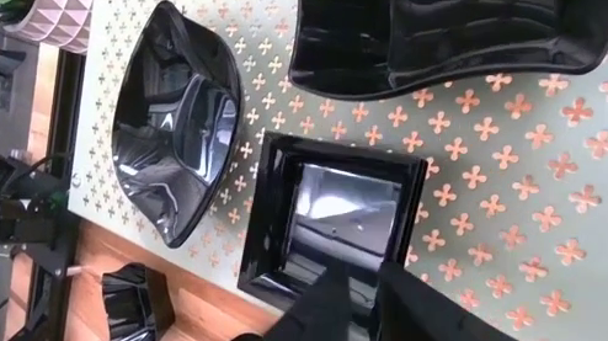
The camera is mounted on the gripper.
From the viewpoint of this photo, the square black plate at (337, 195) is 141 mm away.
Looking through the wrist camera, the vertical separation between the gripper's forward line and the square black plate at (337, 195) is 11 mm up.
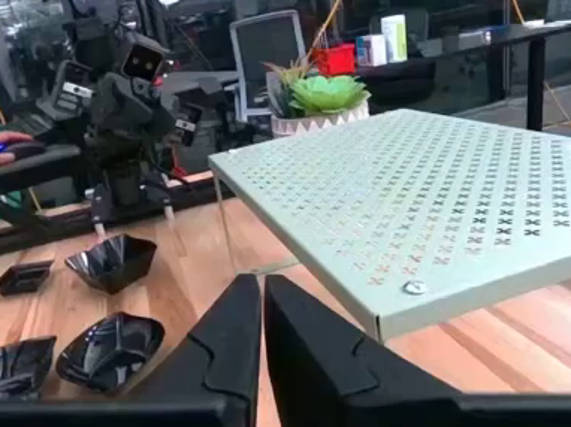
From the viewpoint of this photo, the glossy black wavy-rimmed plate at (115, 345) is 390 mm away.
Looking through the wrist camera, the vertical separation between the gripper's forward line and the glossy black wavy-rimmed plate at (115, 345) is 184 mm down.
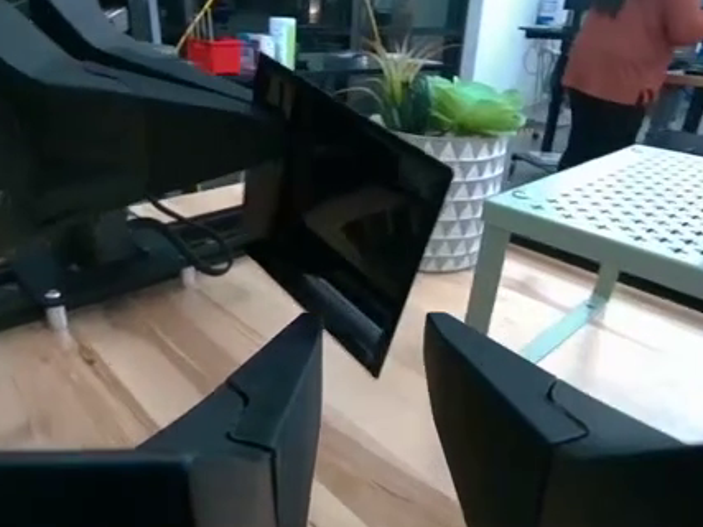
From the viewpoint of this photo, the white patterned pot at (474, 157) is 452 mm away.
